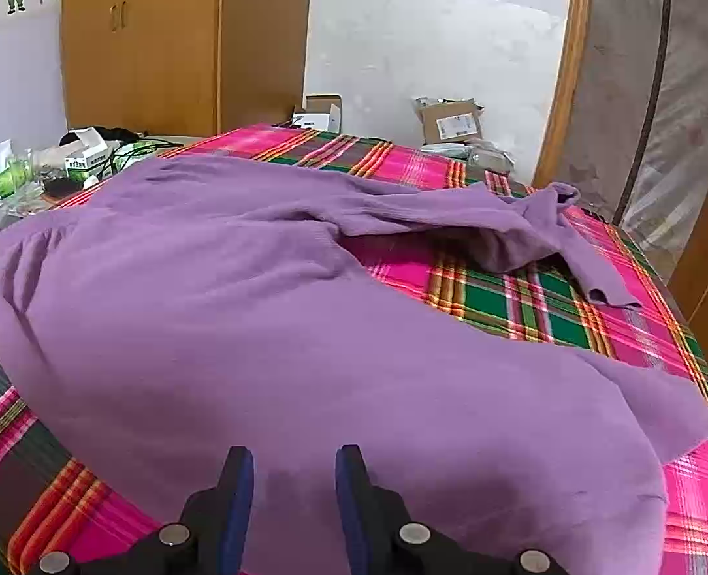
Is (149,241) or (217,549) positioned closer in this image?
(217,549)

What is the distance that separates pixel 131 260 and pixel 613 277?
1.535 ft

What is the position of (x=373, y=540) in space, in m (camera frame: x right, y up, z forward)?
(0.006, -0.052, 0.072)

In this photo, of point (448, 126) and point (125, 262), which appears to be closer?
point (125, 262)

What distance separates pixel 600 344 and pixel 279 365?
0.867 feet

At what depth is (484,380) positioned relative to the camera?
0.675ft

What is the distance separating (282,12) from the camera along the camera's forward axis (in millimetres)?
1168

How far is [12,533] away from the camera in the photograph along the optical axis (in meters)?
0.103

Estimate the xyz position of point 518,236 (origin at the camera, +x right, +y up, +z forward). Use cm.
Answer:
(13.6, 4.5, 31.1)

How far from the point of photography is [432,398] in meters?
0.194

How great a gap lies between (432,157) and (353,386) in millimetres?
576

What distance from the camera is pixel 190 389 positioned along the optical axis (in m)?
0.186

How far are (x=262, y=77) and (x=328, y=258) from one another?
1.204 meters

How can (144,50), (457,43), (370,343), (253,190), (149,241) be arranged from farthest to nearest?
(457,43), (144,50), (253,190), (149,241), (370,343)

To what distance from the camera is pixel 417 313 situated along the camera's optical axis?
0.871ft

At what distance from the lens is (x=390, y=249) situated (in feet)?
1.146

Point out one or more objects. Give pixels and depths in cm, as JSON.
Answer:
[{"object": "purple sweater", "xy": [273, 319], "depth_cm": 23.7}]

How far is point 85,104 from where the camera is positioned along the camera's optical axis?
3.892ft
